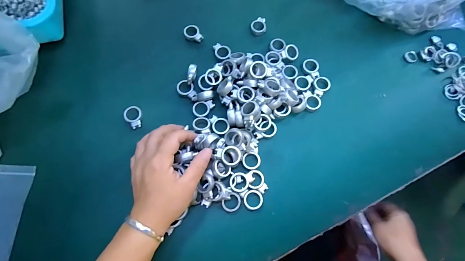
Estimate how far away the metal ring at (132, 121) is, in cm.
36.2
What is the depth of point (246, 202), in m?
0.328
